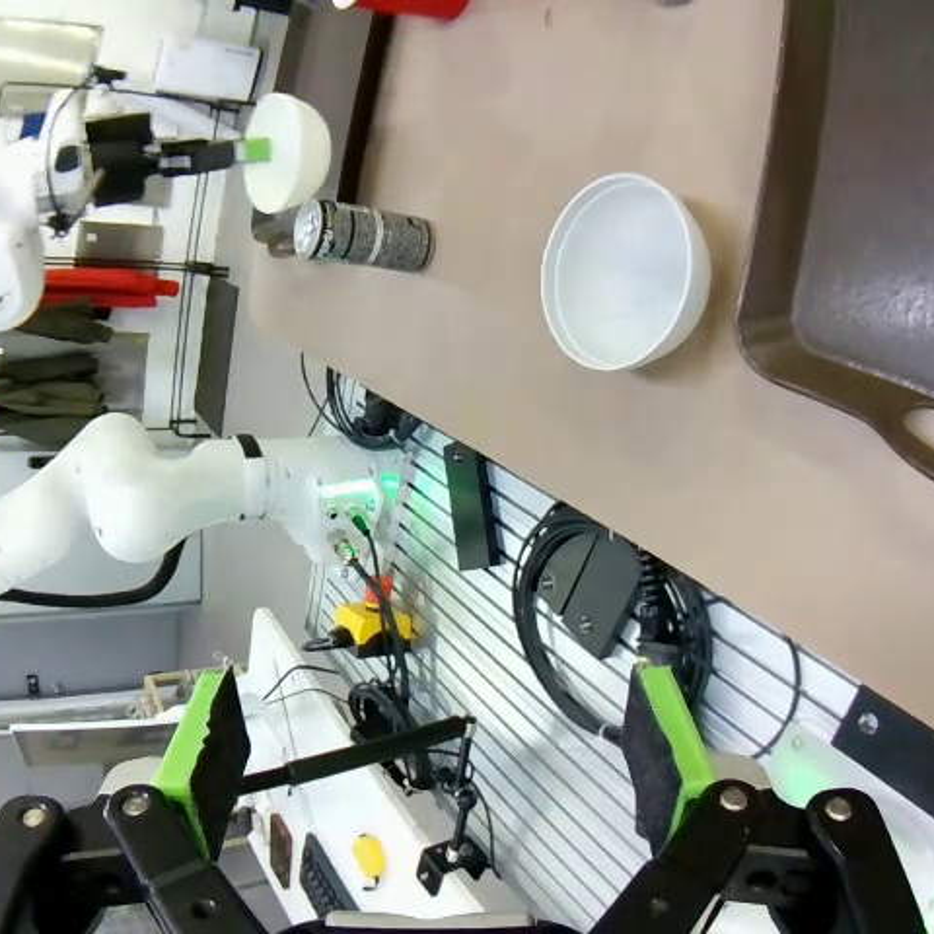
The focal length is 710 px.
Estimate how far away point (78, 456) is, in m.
0.812
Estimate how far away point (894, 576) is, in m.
0.285
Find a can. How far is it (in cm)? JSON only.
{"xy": [337, 232], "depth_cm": 56.4}
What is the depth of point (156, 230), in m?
3.620
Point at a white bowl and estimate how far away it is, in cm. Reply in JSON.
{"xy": [627, 261], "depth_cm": 41.9}
